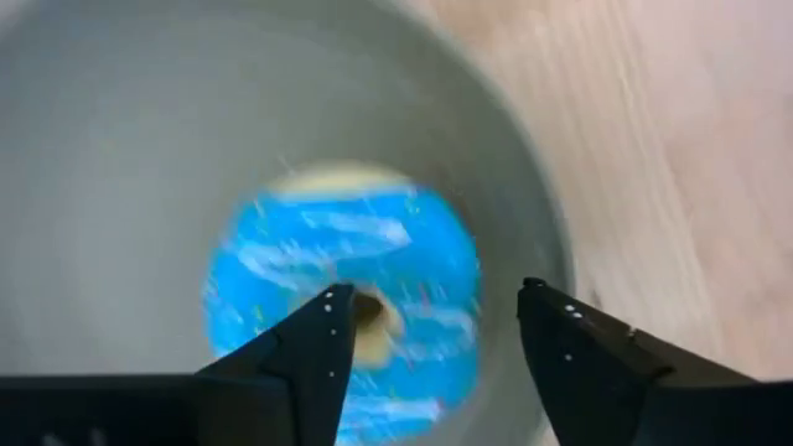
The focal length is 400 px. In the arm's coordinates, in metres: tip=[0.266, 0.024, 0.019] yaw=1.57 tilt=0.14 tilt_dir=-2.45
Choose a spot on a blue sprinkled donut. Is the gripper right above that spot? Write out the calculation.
Blue sprinkled donut: at (347, 237)
Where the gripper would land: (437, 292)
Gap right in the image ~ -0.023 m
Gap up in the image ~ 0.017 m
Image right, in the arm's axes = (cos(yaw), sin(yaw)) = (cos(1.57), sin(1.57)) = (0.001, 1.000)
Image up, in the arm's axes = (-sin(yaw), cos(yaw)) = (-1.000, 0.001)
Move = gap right * image right + gap up * image up = -0.023 * (0.001, 1.000) + 0.017 * (-1.000, 0.001) = (-0.017, -0.023) m
Goal = tip + move = (0.266, 0.024) + (-0.017, -0.023) = (0.249, 0.001) m
Distance to move = sqrt((-0.017)**2 + (-0.023)**2) = 0.029 m
Lined up (within 0.02 m)? 0.029 >= 0.02, so no
